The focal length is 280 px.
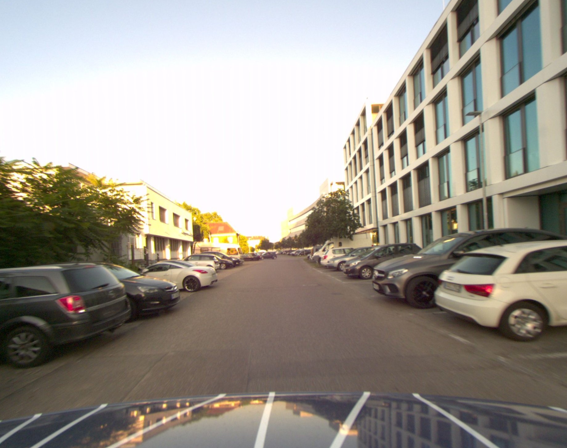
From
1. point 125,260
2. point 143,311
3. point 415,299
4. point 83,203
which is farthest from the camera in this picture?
point 125,260

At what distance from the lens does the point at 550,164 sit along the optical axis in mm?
10374

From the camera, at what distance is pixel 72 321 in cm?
391

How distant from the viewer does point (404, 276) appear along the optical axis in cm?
667

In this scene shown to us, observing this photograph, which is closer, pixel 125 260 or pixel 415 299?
pixel 415 299

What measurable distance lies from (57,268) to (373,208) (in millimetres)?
28802

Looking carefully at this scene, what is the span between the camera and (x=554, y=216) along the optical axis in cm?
1237

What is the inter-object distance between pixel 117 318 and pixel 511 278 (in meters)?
6.60

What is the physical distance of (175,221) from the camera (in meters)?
38.2

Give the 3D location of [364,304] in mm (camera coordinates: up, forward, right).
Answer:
(-2390, 8162, 2355)

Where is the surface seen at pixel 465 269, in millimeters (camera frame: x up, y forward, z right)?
(-855, 5176, 3291)

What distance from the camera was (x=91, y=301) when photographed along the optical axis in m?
4.30

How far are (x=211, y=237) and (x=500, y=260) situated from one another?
6151 centimetres

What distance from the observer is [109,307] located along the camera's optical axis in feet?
15.3

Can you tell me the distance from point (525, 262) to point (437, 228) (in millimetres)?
14842

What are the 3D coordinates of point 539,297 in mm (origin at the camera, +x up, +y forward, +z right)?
(-1086, 4128, 3701)

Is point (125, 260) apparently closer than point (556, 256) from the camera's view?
No

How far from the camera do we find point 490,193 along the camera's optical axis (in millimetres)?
13242

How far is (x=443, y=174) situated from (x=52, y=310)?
65.9 ft

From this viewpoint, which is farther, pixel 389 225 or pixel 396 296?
pixel 389 225

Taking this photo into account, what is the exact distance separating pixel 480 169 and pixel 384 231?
14721mm

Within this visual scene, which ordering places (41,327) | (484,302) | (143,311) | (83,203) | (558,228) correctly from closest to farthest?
(41,327), (484,302), (143,311), (83,203), (558,228)

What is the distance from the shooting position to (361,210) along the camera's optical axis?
36.7 metres
